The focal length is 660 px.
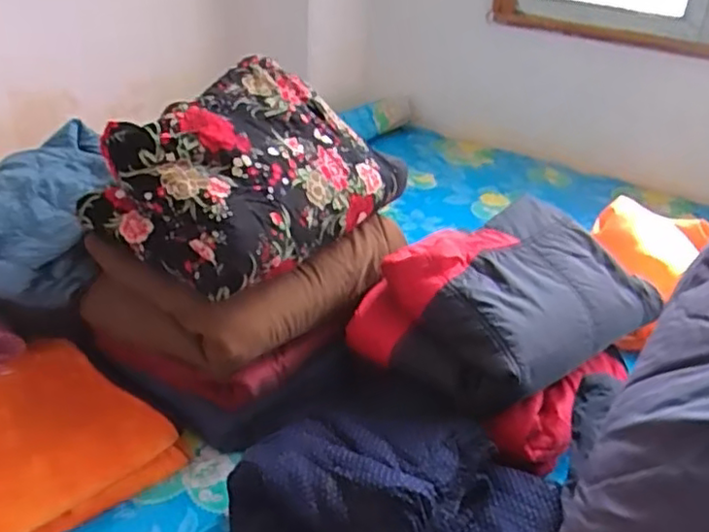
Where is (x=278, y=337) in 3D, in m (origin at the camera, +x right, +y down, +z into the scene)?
(-0.094, 0.088, 0.810)

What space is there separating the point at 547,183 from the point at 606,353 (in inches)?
30.46

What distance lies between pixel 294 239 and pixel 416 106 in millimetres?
1333

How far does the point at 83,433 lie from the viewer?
32.08 inches

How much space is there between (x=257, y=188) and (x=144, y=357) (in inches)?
11.16

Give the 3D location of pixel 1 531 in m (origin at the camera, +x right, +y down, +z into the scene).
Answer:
(-0.375, 0.282, 0.701)

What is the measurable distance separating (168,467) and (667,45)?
1.361 meters

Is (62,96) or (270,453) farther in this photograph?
(62,96)

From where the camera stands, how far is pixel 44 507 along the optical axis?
2.412 ft

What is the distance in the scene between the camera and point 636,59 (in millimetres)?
1659

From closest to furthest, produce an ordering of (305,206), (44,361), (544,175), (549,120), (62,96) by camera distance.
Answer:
(305,206) → (44,361) → (62,96) → (544,175) → (549,120)

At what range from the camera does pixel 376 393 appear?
861 mm

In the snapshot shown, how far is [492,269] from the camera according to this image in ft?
2.888

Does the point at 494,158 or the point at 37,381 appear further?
the point at 494,158

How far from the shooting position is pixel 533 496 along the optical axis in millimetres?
723

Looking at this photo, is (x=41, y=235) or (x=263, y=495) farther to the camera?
(x=41, y=235)

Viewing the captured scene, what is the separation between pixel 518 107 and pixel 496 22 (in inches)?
11.84

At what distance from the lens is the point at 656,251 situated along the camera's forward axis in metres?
1.097

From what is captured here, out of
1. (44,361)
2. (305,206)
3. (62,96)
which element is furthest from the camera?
(62,96)

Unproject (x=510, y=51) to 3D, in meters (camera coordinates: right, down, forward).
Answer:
(0.410, -0.564, 1.739)

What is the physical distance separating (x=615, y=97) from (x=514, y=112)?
0.272m

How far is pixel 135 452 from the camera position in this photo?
2.648 feet

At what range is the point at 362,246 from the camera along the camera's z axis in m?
0.924
